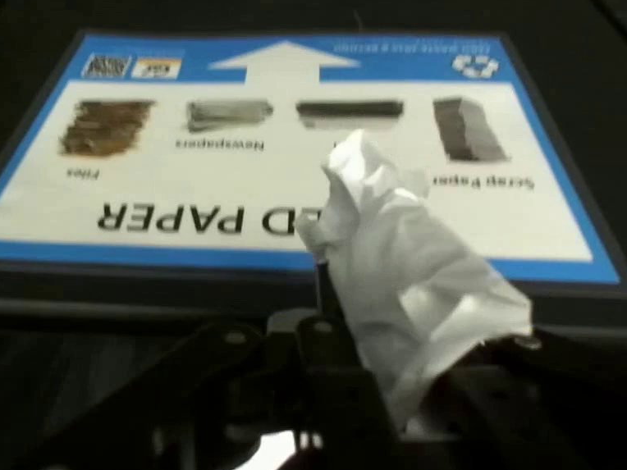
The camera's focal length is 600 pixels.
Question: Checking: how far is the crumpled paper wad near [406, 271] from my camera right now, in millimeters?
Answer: 142

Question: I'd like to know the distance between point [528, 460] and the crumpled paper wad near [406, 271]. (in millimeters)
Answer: 60

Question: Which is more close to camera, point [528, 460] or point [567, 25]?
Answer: point [528, 460]

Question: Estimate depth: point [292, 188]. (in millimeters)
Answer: 303

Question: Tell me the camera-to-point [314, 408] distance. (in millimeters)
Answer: 95

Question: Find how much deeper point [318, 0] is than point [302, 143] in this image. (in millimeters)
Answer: 147

